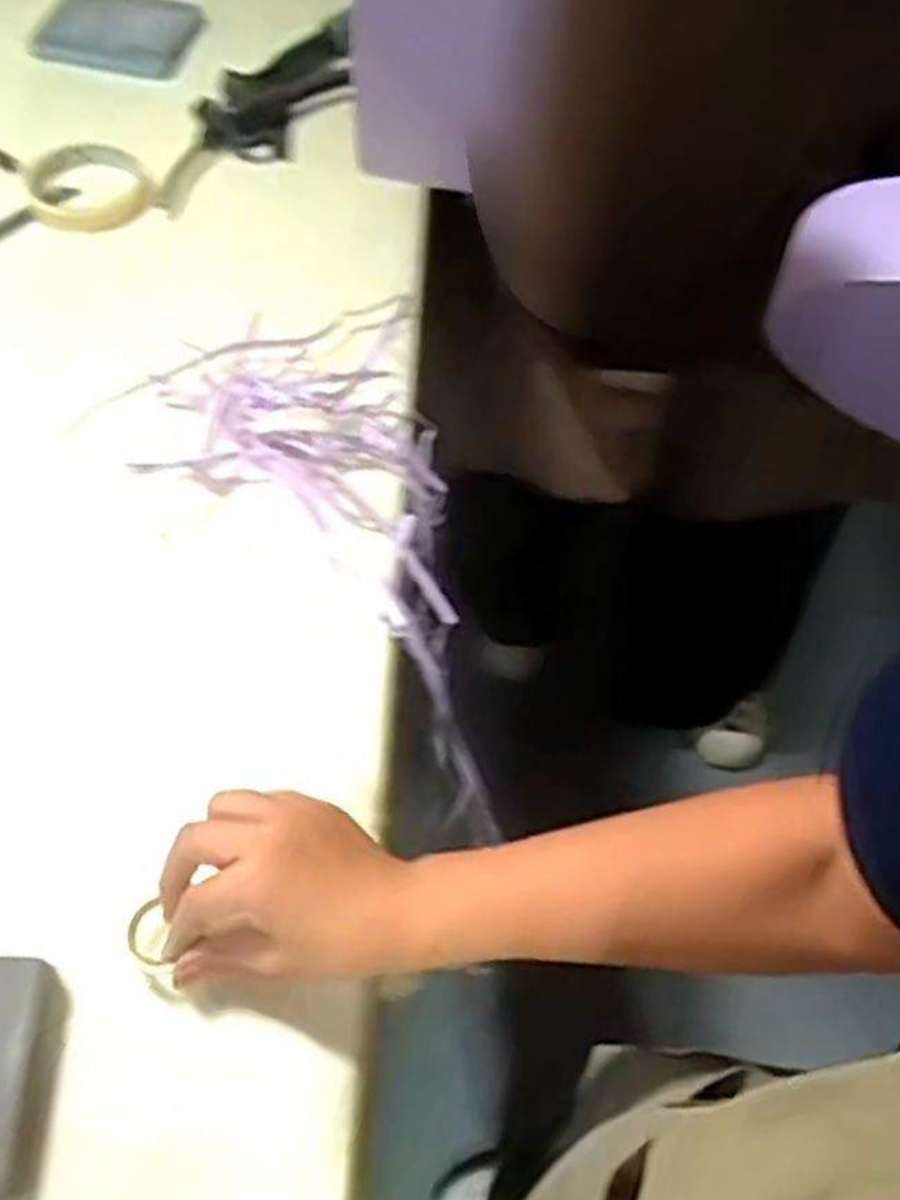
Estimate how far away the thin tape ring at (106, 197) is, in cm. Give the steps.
Endpoints: (24, 186), (159, 186)
True size ≈ 10.5 cm
Size in the image = 159 - 24 = 135 px
Focal length ≈ 1020 px
Distance from the camera = focal length × true size / size in the image = 1020 × 10.5 / 135 = 79.3 cm
